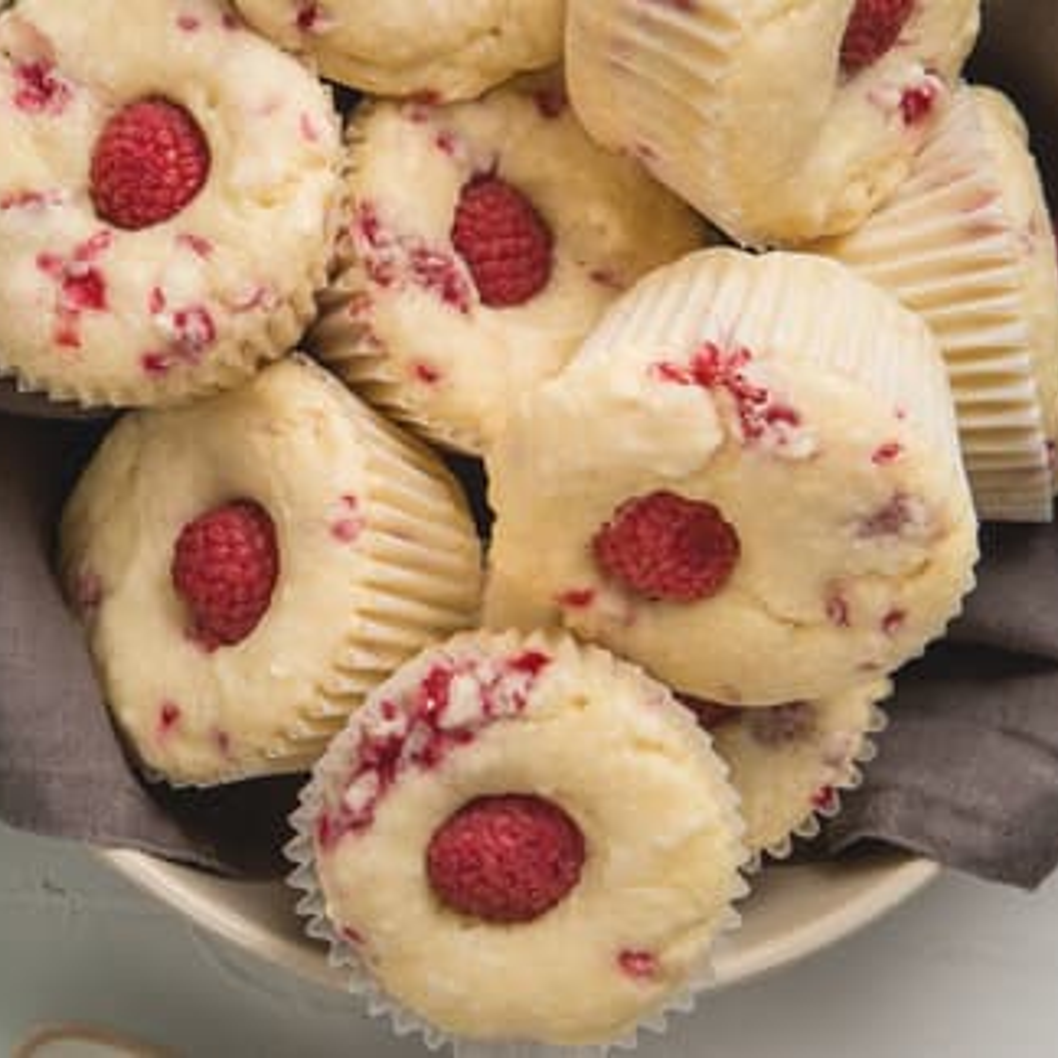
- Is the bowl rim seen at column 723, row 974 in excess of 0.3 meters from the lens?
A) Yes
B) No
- A
